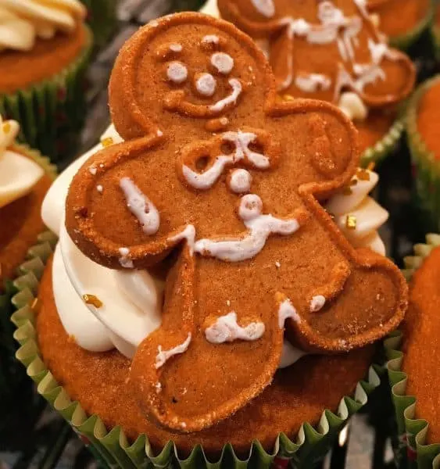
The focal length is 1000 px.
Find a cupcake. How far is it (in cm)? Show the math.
Position in the image: (226, 266)
Edge pixels: (204, 467), (216, 19)
Size in the image = sqrt((216 - 204)^2 + (467 - 19)^2) = 448 px
True size ≈ 7.8 cm
Distance from the camera = focal length * true size / size in the image = 1000 * 7.8 / 448 = 17.4 cm
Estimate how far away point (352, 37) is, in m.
0.240
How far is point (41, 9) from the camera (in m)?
0.240
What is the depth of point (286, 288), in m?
0.171
